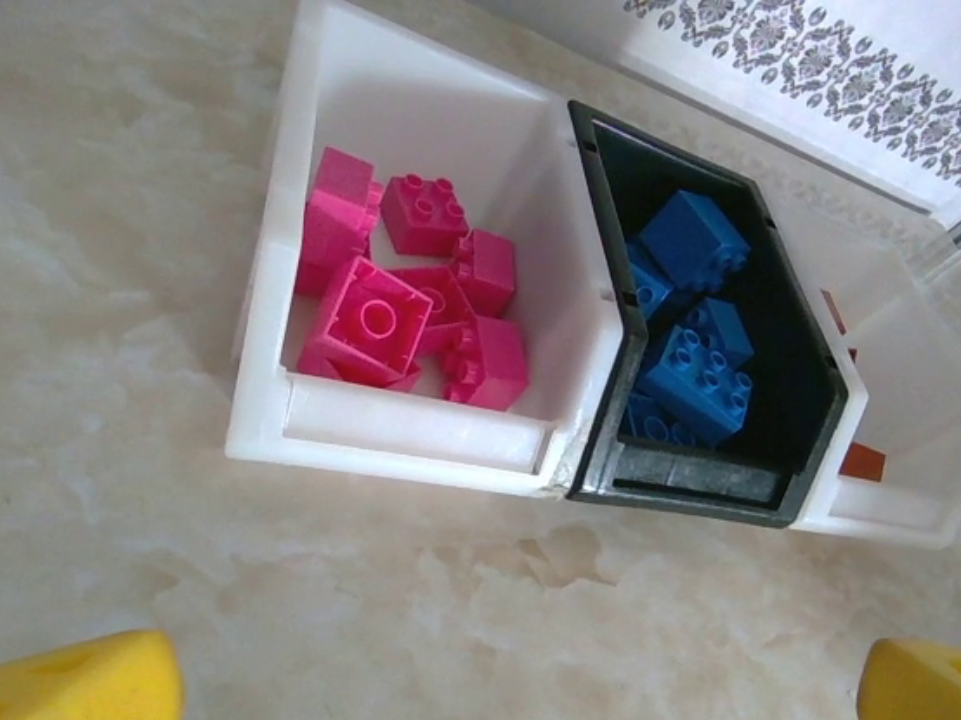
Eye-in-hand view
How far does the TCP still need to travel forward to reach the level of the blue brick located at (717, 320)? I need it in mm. approx. 248 millimeters
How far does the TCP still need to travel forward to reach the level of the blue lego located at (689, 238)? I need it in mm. approx. 275 millimeters
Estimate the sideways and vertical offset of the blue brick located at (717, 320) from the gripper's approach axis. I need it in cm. 9.5 centimeters right, then 2.8 centimeters down
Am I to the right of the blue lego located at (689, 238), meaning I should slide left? no
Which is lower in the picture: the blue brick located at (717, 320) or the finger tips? the finger tips
